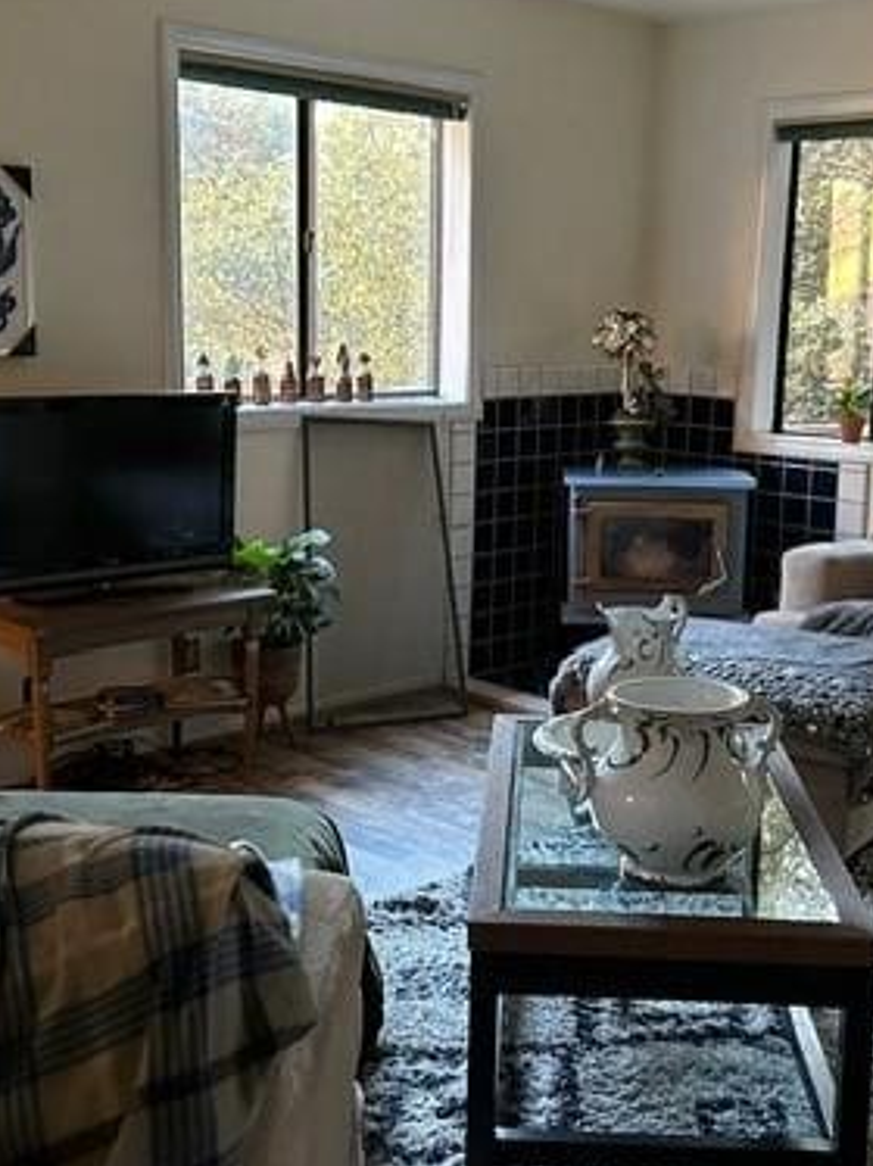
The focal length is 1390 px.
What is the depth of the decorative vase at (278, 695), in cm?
421.1
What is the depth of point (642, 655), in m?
2.562
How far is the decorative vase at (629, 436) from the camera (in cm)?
531.6
